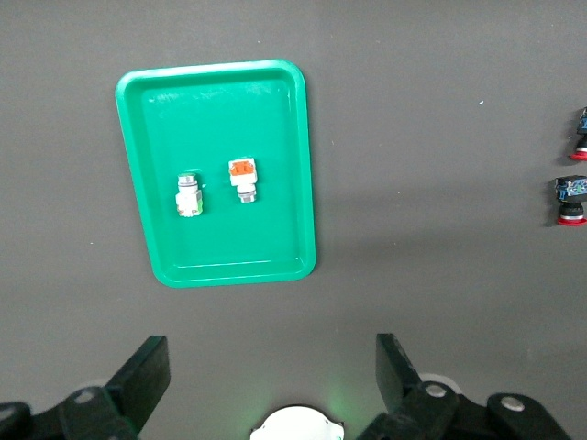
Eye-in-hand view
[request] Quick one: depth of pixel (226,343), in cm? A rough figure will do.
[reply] around 65 centimeters
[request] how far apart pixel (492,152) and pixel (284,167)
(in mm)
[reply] around 323 millimeters
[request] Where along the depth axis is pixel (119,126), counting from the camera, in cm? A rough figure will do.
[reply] around 53 centimeters
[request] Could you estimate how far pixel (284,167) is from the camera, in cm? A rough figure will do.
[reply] around 55 centimeters
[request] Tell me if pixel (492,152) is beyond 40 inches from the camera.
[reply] no
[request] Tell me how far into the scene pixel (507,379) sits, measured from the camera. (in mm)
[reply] around 678 millimeters
